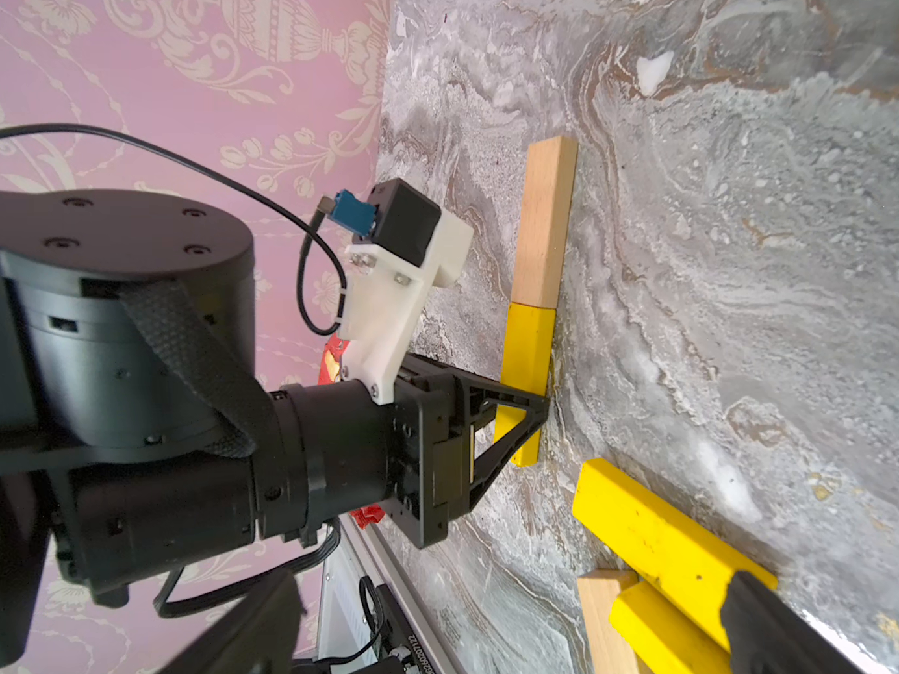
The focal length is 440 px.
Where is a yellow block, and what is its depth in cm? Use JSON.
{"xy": [676, 555], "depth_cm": 18.2}
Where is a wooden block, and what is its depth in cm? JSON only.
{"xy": [551, 154], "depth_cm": 24.7}
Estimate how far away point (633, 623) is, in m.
0.18
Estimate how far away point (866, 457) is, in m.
0.14
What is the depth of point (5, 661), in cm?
12.6
